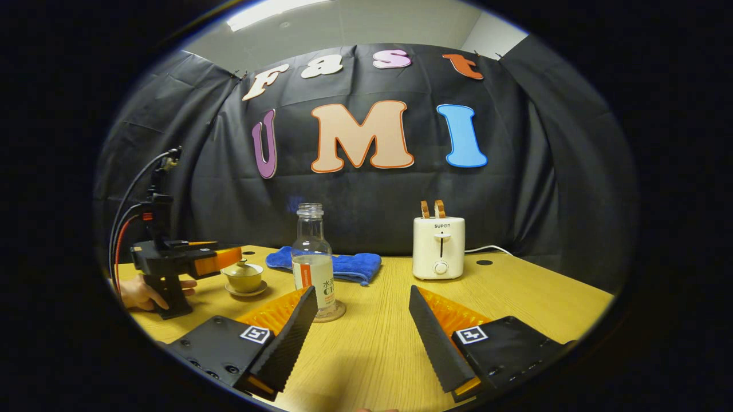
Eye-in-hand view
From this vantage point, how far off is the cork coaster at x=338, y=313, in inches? 10.7 inches
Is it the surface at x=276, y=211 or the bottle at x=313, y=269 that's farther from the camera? The surface at x=276, y=211
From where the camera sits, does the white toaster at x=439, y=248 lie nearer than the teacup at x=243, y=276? No
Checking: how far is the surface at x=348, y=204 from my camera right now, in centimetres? 68.6 centimetres
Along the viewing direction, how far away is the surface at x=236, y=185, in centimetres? 77.2 centimetres
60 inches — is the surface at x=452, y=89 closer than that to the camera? Yes
